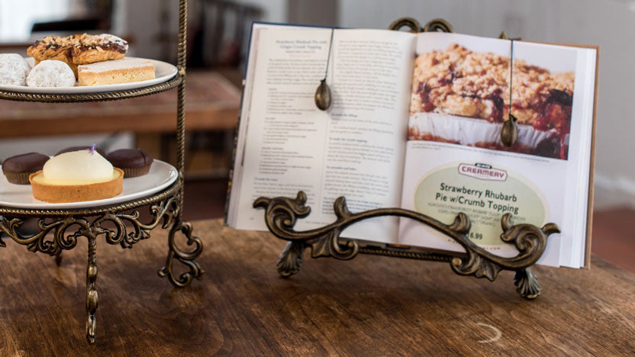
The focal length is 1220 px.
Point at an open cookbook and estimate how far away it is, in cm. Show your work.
Position in the image: (419, 133)
Opposite edges: (241, 114), (591, 152)
Apparent span = sqrt((591 - 241)**2 + (152 - 114)**2) = 352 px
Real span ~ 41.1 cm
Depth = focal length * real span / apparent span = 1220 * 41.1 / 352 = 142.4 cm
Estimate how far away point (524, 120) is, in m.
1.40
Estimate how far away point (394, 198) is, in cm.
143.0
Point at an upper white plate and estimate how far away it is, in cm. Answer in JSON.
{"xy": [159, 77], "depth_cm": 139.5}
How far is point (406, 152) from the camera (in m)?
1.43
